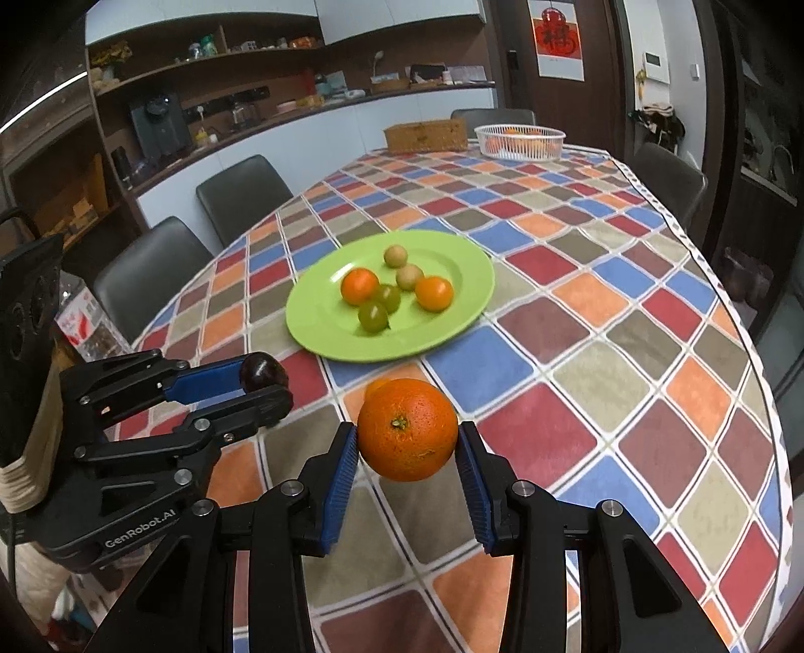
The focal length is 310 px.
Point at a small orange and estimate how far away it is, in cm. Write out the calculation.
Location: (433, 291)
Opposite edges: (415, 294), (453, 294)
Apparent span = 453 − 415 = 38 px
True span ≈ 3.4 cm
Depth = focal length × true span / apparent span = 310 × 3.4 / 38 = 27.7 cm
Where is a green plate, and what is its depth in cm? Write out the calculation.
Location: (322, 323)
Opposite edges: (286, 321), (493, 270)
Apparent span = √((493 − 286)² + (321 − 270)²) = 213 px
True span ≈ 21.2 cm
Depth = focal length × true span / apparent span = 310 × 21.2 / 213 = 30.9 cm
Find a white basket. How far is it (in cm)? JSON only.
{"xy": [526, 141], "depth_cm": 61.2}
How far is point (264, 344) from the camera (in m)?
0.31
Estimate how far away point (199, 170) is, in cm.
81.4
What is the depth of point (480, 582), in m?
0.13
